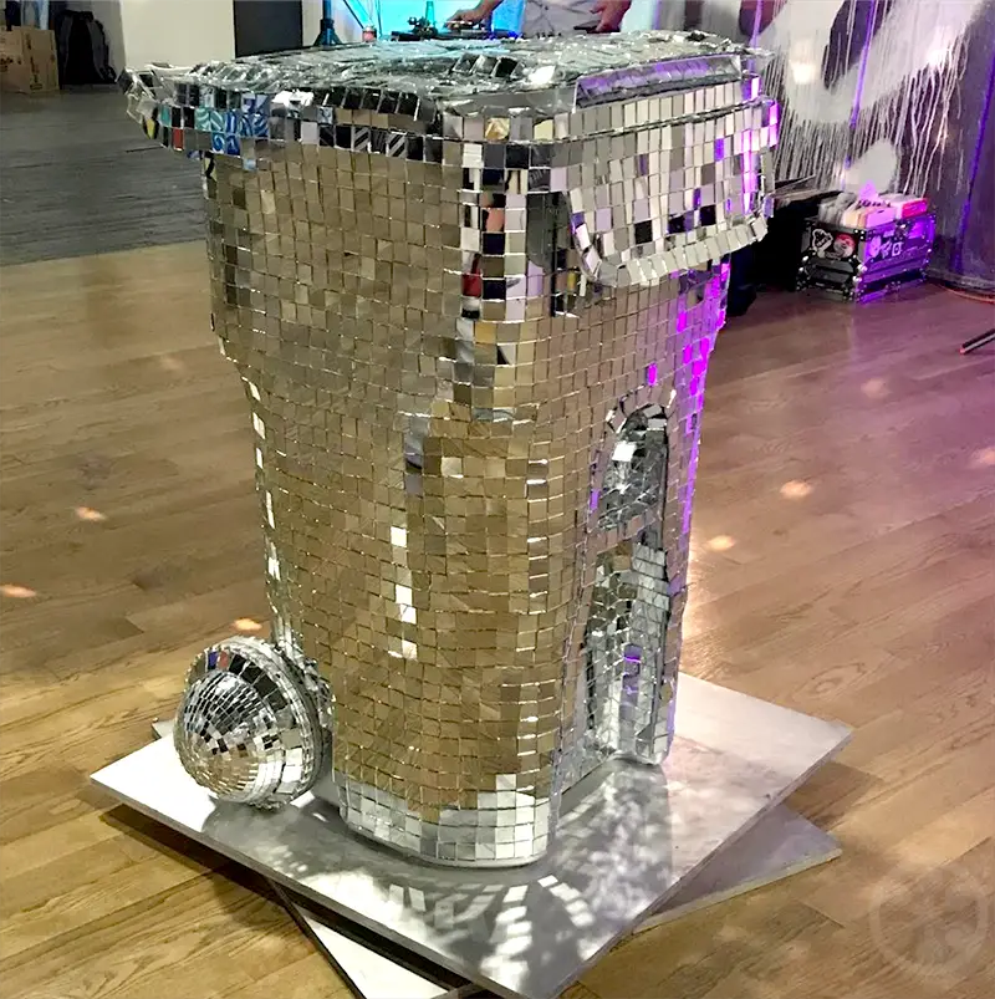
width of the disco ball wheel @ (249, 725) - 24.0 centimetres
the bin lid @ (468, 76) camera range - 249.1 centimetres
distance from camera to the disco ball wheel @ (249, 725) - 278.4 centimetres
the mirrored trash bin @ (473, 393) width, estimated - 59.2 centimetres
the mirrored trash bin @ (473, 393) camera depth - 250.4 centimetres
